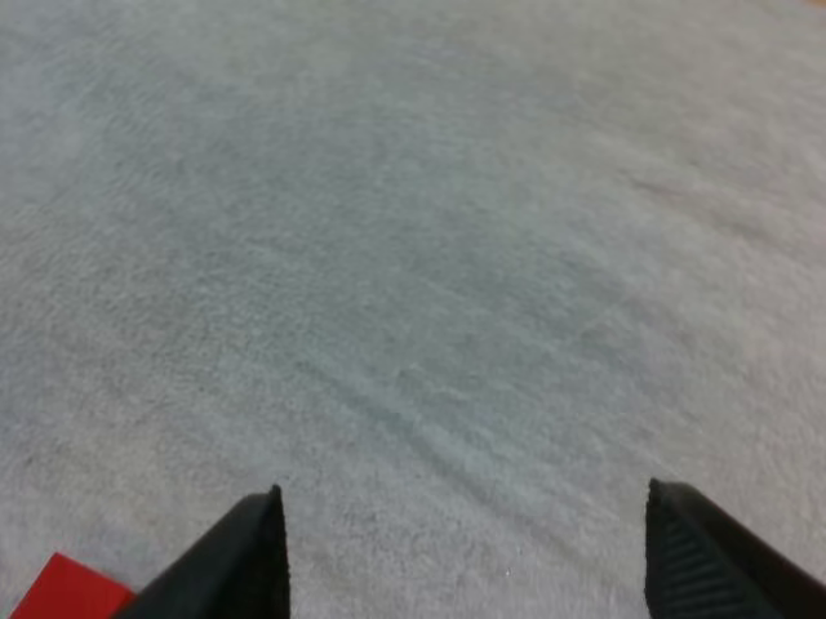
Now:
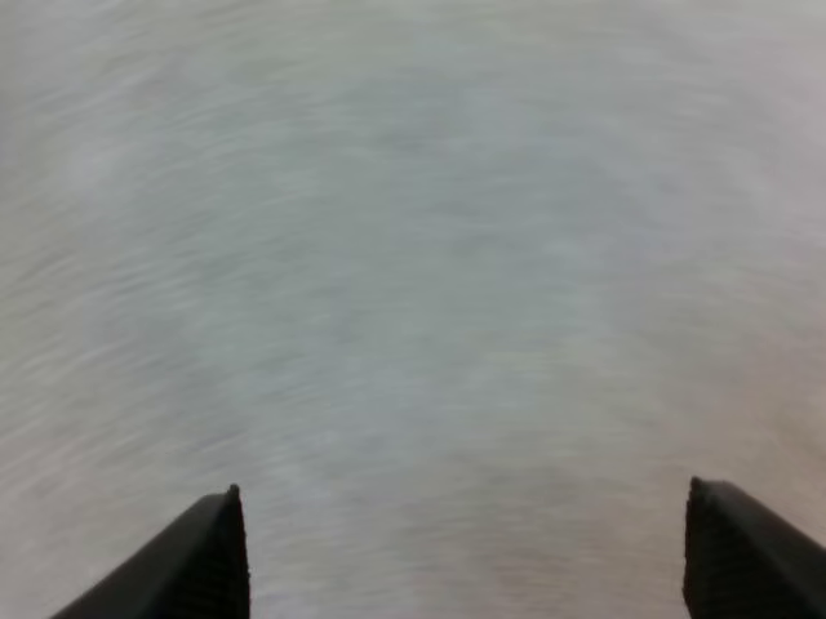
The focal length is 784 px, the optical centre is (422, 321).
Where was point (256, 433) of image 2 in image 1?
[238, 243]
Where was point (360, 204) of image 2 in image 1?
[272, 111]
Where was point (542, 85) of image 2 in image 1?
[371, 28]
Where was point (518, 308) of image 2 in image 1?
[391, 139]
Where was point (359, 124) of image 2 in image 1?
[259, 72]
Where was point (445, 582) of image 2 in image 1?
[387, 286]
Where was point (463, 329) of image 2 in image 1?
[359, 158]
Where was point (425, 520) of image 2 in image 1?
[364, 259]
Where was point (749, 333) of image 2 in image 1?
[537, 117]
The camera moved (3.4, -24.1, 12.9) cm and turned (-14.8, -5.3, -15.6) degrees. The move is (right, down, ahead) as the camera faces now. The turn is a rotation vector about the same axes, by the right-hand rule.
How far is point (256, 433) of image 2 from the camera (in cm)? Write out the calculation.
Same point in image 1: (238, 243)
Lens distortion: small
Corrected for the turn = (238, 243) rotated by (14.8, 5.3, 15.6) degrees = (360, -7)
Disparity in y = -7 - 433 = -440 px
Pixels from centre = -7 - 321 = -328 px
Depth = (focal length × move down - pixels from centre × move ahead) / disparity = (784 × (-24.1) - (-328) × 12.9) / (-440) = (-18894.4 - (-4231.2)) / (-440) = -14663.2 / (-440) = 33.3 cm
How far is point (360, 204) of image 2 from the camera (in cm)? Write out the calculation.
Same point in image 1: (272, 111)
Lens distortion: small
Corrected for the turn = (272, 111) rotated by (14.8, 5.3, 15.6) degrees = (430, -150)
Disparity in y = -150 - 204 = -354 px
Pixels from centre = -150 - 321 = -471 px
Depth = (focal length × move down - pixels from centre × move ahead) / disparity = (784 × (-24.1) - (-471) × 12.9) / (-354) = (-18894.4 - (-6075.9)) / (-354) = -12818.5 / (-354) = 36.2 cm
